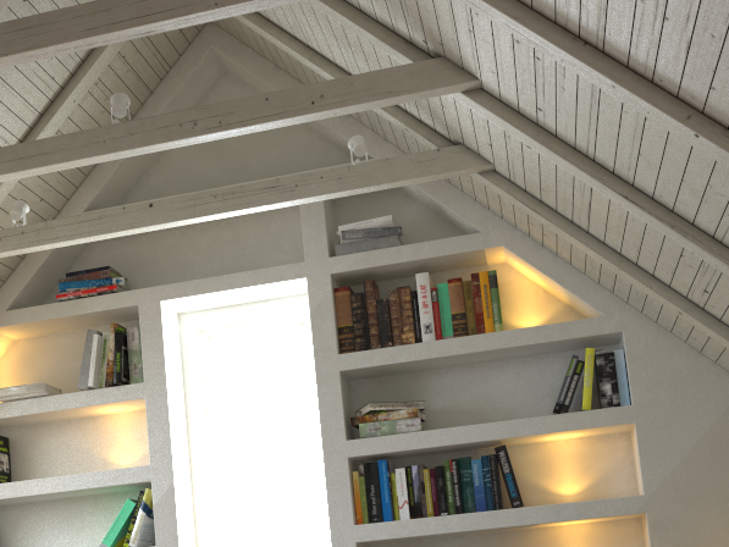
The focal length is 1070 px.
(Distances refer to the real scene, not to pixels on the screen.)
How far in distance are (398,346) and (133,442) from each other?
1.20 m

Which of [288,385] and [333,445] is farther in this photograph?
[288,385]

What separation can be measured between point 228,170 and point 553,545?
79.9 inches

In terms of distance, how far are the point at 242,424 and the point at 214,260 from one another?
689 millimetres

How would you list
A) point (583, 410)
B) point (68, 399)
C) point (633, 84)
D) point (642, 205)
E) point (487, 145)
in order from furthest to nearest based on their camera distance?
point (68, 399)
point (583, 410)
point (487, 145)
point (642, 205)
point (633, 84)

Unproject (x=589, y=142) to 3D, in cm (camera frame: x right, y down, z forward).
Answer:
(57, -32, 291)

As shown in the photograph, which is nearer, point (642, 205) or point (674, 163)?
point (674, 163)

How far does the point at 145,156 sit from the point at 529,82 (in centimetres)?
221

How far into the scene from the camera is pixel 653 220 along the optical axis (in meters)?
2.94

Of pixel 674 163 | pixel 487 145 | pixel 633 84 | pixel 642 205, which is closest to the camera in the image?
pixel 633 84

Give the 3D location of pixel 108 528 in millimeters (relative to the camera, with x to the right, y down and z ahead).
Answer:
(-1059, 1037, 4286)

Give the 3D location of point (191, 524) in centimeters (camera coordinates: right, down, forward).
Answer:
(-69, 99, 419)

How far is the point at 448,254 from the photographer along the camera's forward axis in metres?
4.14

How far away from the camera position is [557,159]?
305cm

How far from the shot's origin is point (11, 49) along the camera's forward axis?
2650mm

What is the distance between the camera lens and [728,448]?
3765 mm

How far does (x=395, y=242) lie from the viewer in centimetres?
420

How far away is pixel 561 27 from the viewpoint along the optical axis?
8.09 ft

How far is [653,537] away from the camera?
372cm

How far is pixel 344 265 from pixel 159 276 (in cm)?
86

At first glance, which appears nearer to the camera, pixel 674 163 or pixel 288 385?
pixel 674 163

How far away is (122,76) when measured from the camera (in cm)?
432

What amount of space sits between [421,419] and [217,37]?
1763 mm
